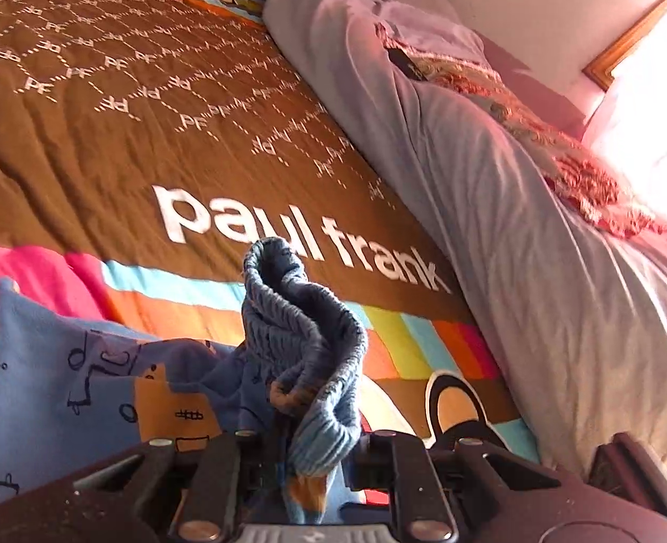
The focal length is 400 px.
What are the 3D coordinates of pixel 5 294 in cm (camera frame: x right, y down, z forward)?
(-19.4, 0.7, 17.3)

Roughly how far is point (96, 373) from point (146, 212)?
0.168 m

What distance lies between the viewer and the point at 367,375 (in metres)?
0.350

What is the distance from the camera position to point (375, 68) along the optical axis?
26.87 inches

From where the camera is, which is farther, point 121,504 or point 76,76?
point 76,76

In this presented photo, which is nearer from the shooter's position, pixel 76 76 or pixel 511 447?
pixel 76 76

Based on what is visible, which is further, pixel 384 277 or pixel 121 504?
pixel 384 277

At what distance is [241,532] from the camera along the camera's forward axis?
5.4 cm

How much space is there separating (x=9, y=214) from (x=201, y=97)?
331 mm

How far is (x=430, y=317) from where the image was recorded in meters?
0.490

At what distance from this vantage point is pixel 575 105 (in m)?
1.003

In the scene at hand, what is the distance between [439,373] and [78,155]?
43.8 cm

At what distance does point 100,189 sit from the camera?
0.285 m

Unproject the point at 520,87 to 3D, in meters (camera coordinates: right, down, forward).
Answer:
(0.634, -0.642, 1.127)

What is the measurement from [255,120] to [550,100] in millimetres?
1036

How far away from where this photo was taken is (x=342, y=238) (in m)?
0.464

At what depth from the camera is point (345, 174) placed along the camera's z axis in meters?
0.578

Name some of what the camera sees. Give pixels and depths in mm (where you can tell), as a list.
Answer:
- grey duvet [549, 249]: 446 mm
- pants [62, 387]: 169 mm
- elastic waistband [305, 335]
